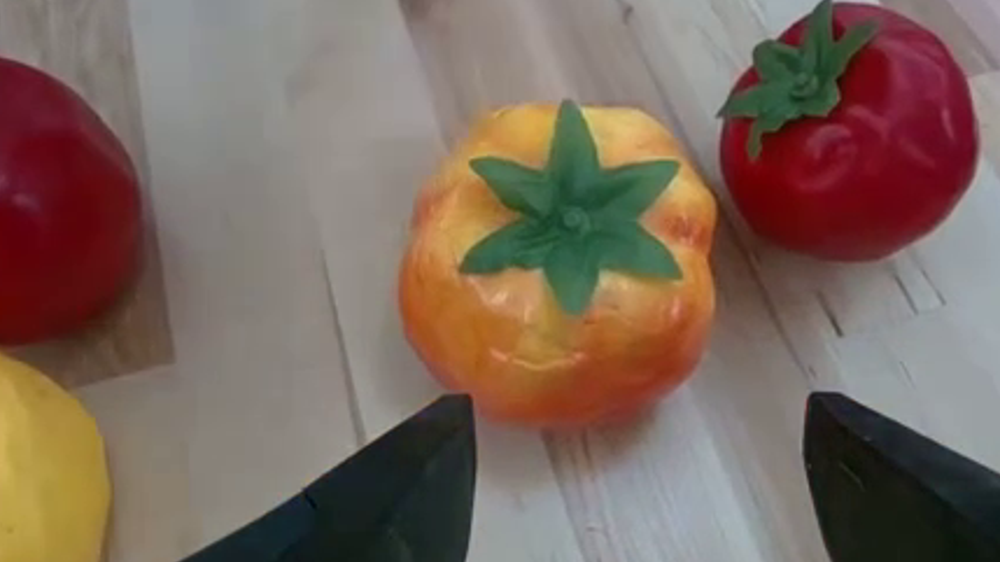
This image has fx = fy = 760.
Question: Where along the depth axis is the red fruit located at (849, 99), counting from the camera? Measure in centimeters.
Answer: 18.6 centimeters

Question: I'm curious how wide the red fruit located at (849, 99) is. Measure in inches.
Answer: 2.5 inches

